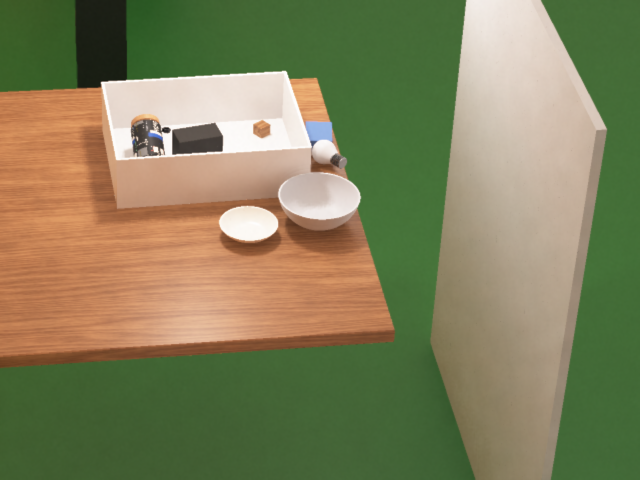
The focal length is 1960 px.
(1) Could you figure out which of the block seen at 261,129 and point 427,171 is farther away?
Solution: point 427,171
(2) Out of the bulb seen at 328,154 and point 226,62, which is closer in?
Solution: bulb seen at 328,154
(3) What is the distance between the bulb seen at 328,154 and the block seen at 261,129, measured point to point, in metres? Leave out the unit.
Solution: 0.18
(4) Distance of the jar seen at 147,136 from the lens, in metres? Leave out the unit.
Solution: 4.08
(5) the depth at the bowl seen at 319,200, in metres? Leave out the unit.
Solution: 4.05
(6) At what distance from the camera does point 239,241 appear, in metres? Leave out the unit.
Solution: 3.91
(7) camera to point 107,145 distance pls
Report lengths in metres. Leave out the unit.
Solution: 4.13
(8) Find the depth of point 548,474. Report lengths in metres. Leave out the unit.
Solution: 4.01
